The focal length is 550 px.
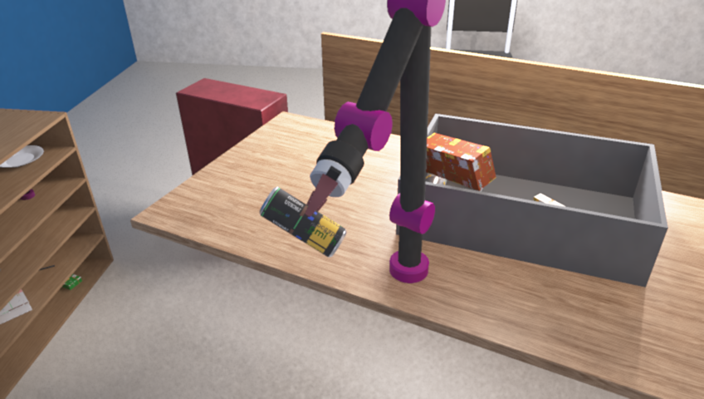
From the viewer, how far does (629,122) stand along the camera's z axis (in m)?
1.880

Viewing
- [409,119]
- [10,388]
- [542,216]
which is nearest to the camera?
[409,119]

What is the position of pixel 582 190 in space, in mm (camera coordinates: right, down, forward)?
(671, -25, 1612)

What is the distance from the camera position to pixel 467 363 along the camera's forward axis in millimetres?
2075

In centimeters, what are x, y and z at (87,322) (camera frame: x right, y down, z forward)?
(-108.7, 50.3, 227.4)

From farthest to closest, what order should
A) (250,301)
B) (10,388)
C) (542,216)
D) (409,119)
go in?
(250,301)
(10,388)
(542,216)
(409,119)

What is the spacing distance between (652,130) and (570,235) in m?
0.838

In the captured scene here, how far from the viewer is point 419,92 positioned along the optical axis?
1032 millimetres

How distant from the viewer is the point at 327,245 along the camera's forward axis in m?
0.851

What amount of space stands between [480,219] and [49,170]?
1.667 meters

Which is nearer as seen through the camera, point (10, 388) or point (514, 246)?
point (514, 246)

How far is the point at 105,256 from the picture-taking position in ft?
8.465

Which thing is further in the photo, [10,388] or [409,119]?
[10,388]

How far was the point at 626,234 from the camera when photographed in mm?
1222

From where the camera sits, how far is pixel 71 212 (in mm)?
2391

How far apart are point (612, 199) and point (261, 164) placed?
1.055 m

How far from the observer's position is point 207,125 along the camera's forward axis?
2.395 meters

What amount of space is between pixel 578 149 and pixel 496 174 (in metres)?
0.245

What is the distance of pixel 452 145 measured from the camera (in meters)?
1.396

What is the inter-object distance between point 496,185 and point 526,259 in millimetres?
346

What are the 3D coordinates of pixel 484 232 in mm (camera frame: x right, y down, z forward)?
(323, 80, 1351)

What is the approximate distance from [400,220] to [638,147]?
750 mm

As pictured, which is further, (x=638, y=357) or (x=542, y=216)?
(x=542, y=216)
